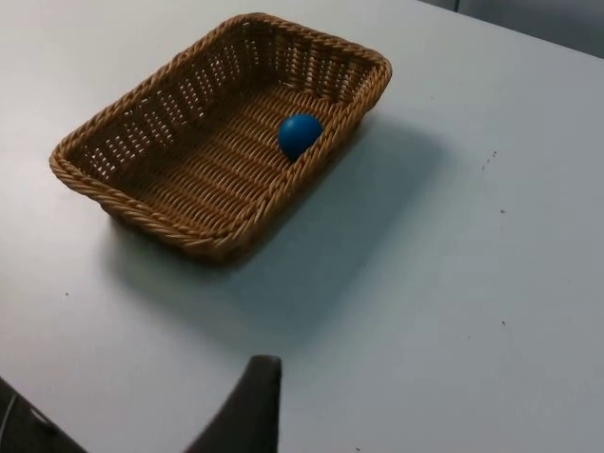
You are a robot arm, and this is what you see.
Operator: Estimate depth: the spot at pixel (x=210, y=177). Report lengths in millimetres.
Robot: 542 millimetres
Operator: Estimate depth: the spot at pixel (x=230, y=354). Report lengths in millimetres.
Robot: 426 millimetres
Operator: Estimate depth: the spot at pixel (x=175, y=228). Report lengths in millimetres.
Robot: 425 millimetres
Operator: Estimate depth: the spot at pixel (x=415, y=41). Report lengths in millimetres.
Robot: 714 millimetres
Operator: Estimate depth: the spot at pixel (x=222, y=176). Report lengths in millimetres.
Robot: 541 millimetres
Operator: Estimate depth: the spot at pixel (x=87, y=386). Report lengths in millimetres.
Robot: 410 millimetres
